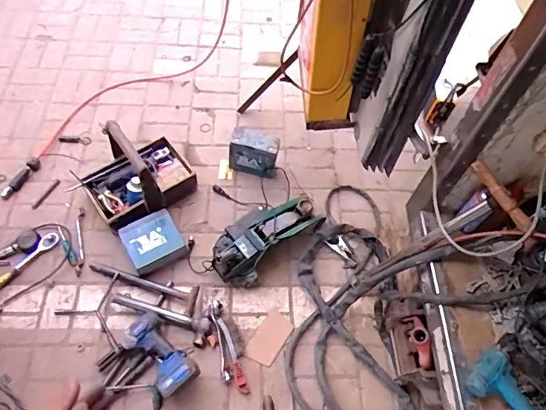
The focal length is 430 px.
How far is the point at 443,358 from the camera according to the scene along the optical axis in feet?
3.694

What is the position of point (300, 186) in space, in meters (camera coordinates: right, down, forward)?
(0.107, -0.072, 1.650)

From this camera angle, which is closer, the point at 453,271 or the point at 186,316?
the point at 453,271

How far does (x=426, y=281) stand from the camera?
4.027ft

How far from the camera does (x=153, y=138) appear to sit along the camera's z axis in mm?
1682

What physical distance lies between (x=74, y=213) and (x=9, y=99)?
539 mm

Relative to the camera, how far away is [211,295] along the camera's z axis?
1.391 meters

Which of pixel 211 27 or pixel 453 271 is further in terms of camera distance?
pixel 211 27

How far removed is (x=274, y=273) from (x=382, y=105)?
654 mm

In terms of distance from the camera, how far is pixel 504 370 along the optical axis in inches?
40.50

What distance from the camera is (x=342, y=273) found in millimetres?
1485

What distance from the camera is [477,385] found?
39.65 inches

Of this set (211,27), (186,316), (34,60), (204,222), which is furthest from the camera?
(211,27)

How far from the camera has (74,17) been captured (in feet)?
5.794

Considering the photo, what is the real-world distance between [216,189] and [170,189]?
17.7 cm

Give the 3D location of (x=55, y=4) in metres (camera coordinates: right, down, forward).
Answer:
(-0.878, -0.807, 1.738)

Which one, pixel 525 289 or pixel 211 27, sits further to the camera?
pixel 211 27

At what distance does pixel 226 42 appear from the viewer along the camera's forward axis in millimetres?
1884

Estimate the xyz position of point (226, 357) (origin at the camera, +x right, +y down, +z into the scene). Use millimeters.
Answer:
(-140, 462, 1305)

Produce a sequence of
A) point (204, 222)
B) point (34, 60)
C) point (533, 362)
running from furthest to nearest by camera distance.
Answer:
point (34, 60)
point (204, 222)
point (533, 362)

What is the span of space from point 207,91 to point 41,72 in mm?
637

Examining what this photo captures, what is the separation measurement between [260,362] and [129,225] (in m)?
0.602

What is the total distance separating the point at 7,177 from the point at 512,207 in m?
1.552
